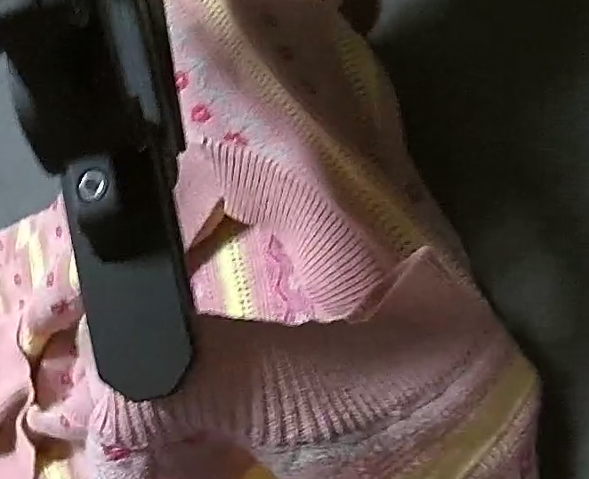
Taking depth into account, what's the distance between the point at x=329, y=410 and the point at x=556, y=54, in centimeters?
Close to 13.8 cm.
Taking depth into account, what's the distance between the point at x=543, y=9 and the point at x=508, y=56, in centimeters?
Close to 2.1 cm.
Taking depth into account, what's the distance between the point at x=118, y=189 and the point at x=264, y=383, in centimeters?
Close to 4.5 cm.
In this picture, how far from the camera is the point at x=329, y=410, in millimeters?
I'd say 126 mm.
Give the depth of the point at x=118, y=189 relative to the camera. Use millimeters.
About 111 mm from the camera.
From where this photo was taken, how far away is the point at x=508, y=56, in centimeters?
20.6 cm or so.
